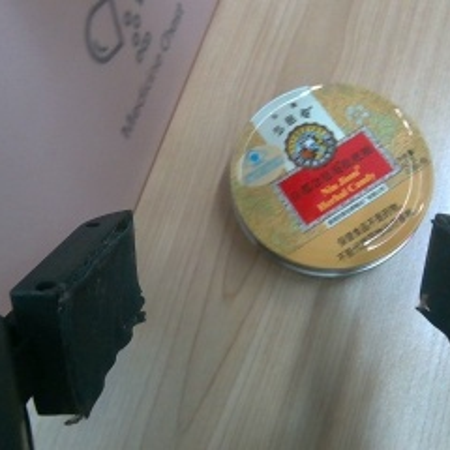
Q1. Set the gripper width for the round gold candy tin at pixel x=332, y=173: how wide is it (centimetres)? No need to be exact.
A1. 7 centimetres

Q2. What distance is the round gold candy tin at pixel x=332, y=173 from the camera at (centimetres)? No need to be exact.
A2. 14 centimetres

